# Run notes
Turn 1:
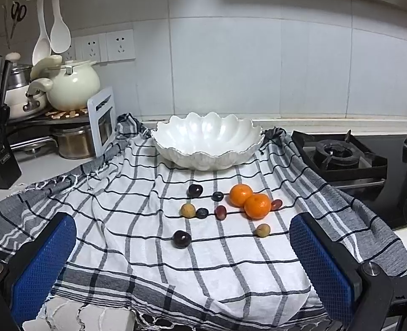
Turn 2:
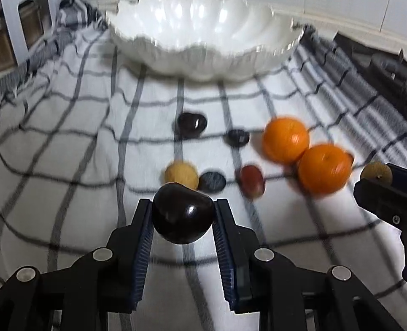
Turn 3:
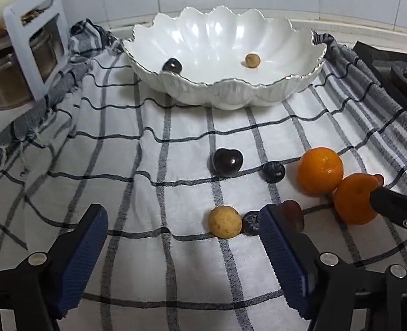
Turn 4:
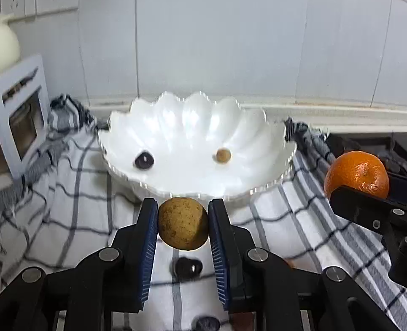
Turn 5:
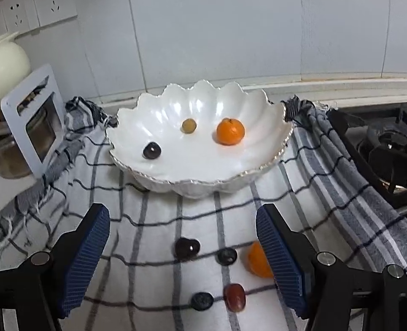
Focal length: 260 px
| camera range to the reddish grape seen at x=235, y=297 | 9 inches |
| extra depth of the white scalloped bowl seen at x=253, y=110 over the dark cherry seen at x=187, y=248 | 7 inches |
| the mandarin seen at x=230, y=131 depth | 16 inches |
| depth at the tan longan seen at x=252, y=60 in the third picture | 14 inches |
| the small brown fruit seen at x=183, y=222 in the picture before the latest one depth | 5 inches |
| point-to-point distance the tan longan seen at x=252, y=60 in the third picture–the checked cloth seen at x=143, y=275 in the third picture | 13 inches |
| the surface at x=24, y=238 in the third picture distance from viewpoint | 8 inches |
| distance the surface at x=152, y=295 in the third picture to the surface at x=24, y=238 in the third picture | 5 inches |
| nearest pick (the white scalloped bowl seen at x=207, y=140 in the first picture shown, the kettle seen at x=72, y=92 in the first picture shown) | The kettle |
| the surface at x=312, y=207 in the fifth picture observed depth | 13 inches |
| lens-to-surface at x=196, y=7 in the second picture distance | 17 inches |
